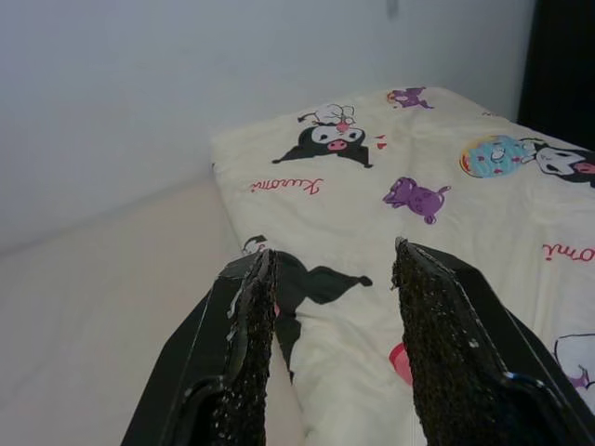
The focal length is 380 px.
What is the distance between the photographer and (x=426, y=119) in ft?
2.784

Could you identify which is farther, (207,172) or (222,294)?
(207,172)

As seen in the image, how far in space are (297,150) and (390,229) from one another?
1.114 ft

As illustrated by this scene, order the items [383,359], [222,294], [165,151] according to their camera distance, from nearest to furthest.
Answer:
1. [222,294]
2. [383,359]
3. [165,151]

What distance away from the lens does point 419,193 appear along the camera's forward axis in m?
0.650

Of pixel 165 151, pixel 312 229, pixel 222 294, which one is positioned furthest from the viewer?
pixel 165 151

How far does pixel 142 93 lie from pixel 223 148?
0.205 m

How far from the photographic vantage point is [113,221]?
0.865 metres

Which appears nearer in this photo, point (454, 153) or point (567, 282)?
point (567, 282)

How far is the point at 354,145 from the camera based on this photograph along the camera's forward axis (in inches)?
32.30

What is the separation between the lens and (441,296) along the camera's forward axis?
76 mm

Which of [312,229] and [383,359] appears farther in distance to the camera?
[312,229]

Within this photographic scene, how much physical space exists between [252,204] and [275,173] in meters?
0.103

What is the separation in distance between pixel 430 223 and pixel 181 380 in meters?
0.575

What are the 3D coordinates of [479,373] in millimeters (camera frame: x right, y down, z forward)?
(29, 25, 62)

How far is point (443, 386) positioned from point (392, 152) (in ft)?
2.415

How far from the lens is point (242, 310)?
0.074 m

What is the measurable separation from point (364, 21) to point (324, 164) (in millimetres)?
389

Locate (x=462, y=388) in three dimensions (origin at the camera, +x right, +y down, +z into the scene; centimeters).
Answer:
(2.9, 2.9, 6.7)

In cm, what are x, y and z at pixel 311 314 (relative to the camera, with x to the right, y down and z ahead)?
(1.5, 11.8, 49.3)

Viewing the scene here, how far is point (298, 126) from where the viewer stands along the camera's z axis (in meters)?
0.900

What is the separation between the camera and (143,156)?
867 mm

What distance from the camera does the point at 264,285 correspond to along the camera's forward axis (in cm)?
9.0
